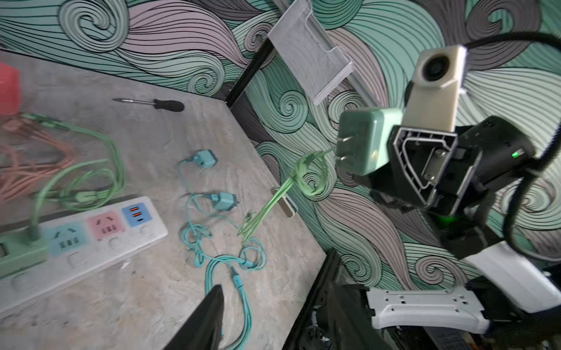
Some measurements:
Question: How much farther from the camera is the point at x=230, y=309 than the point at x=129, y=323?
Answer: roughly 0.104 meters

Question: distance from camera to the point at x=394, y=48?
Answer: roughly 0.584 meters

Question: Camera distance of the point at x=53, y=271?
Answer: roughly 0.226 meters

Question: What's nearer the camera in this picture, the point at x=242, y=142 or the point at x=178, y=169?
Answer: the point at x=178, y=169

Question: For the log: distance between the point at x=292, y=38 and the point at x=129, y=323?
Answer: roughly 0.750 meters

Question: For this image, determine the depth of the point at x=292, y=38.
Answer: roughly 0.628 meters

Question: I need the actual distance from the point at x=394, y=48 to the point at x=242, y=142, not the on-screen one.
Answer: roughly 0.555 meters

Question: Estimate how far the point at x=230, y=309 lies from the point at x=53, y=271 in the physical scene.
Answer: roughly 0.260 meters

